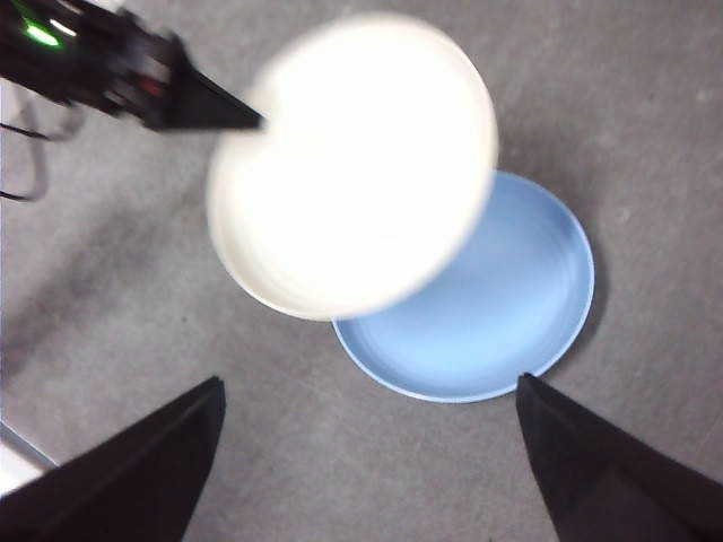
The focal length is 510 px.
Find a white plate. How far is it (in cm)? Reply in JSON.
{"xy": [351, 164], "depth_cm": 34.0}
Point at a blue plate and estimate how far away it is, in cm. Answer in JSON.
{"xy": [497, 311], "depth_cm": 38.7}
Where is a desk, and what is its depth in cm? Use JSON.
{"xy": [633, 136], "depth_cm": 43.7}
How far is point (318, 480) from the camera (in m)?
0.365
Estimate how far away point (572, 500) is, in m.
0.096
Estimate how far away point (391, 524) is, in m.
0.338
